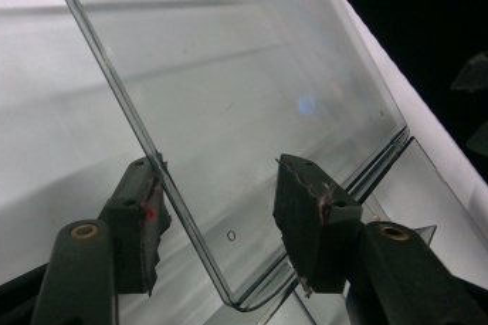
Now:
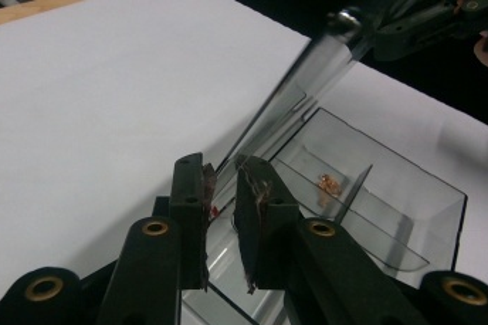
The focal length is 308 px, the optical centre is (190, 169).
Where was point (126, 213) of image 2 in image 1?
hidden
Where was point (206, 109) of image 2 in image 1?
[265, 78]
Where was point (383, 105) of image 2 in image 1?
[427, 149]
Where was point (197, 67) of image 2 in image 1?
[264, 16]
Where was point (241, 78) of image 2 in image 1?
[307, 55]
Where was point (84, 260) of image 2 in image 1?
hidden
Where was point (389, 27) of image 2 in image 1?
moved
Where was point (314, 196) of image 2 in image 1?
hidden
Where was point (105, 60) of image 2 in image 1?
out of view
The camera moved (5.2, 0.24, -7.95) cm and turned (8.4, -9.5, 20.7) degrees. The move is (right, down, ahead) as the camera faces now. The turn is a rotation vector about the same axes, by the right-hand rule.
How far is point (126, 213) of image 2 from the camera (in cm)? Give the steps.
Same point in image 1: hidden, so can't triangulate
Depth by eye ≈ 21.0 cm
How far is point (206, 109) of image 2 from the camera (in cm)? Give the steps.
Same point in image 1: (265, 78)
Lens distortion: small
With the camera's turn undone = (265, 78) rotated by (-8.4, 9.5, -20.7) degrees = (287, 92)
Disparity in x = 287 − 206 = 81 px
Pixels from centre = 287 − 190 = 97 px
Depth = (focal length × move right − pixels from centre × move ahead) ÷ disparity = (308 × 5.2 − 97 × (-7.95)) ÷ 81 = (1601.6 − (-771.15)) ÷ 81 = 2372.75 ÷ 81 = 29.3 cm
